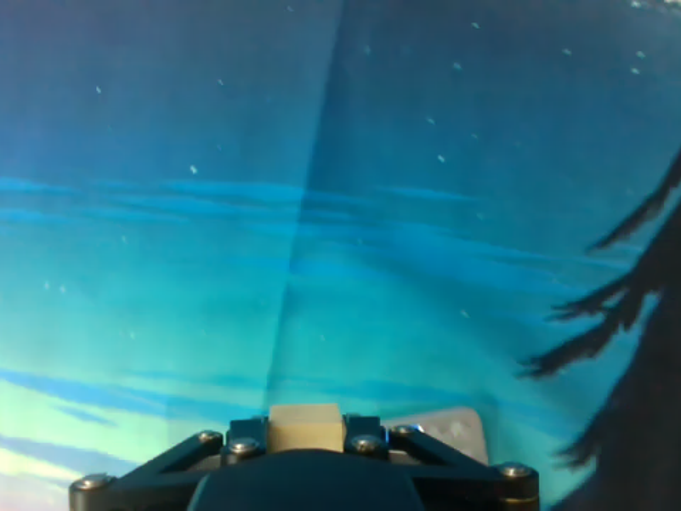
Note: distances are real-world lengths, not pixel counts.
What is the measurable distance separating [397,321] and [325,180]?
0.083 meters

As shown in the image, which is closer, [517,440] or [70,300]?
[70,300]

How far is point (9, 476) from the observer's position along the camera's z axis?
0.328 metres

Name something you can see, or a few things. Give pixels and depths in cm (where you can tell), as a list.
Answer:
- block [305,425]
- scale [451,425]: 33.5 cm

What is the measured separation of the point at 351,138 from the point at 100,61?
0.133 metres

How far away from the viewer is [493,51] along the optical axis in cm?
33.8

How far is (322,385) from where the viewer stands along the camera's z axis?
338 millimetres

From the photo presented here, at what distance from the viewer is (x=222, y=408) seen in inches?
13.19

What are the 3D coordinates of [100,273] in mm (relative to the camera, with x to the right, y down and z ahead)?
(-124, 9, 326)

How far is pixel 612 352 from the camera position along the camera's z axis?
0.351m

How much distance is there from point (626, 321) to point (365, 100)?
183 millimetres

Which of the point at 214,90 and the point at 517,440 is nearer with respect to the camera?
the point at 214,90

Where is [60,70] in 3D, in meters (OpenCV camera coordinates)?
(-0.142, -0.094, 0.320)

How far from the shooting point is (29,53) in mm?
318

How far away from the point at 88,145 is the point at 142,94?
0.038m

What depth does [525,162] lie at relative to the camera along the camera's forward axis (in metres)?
0.342

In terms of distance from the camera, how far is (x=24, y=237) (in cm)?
32.2
